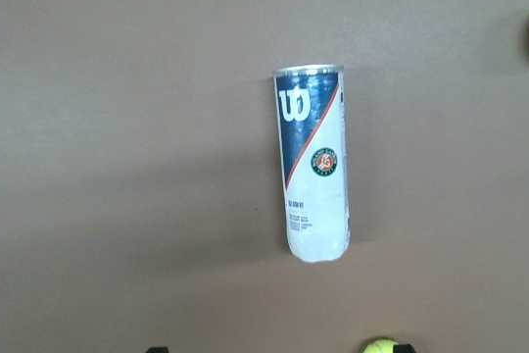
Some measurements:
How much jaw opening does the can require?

6.9 cm

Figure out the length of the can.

20.6 cm

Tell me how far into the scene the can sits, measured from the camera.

36.3 cm

